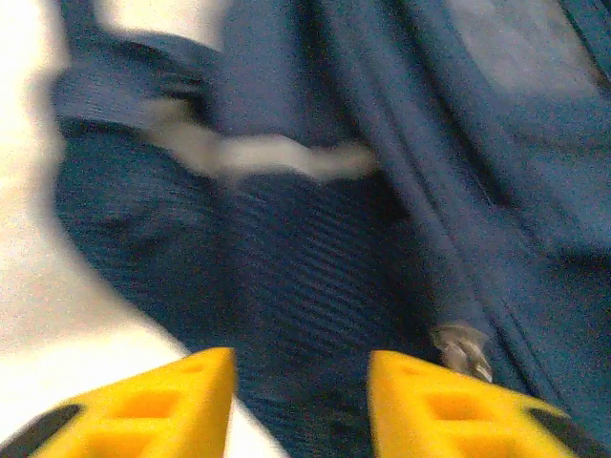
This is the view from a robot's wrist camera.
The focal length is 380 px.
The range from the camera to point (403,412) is 6.6 cm.
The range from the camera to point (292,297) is 11.9 cm.
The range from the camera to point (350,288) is 12.5 cm.
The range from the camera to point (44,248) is 15.1 cm.
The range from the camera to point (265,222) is 12.0 cm.
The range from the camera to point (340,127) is 14.4 cm.
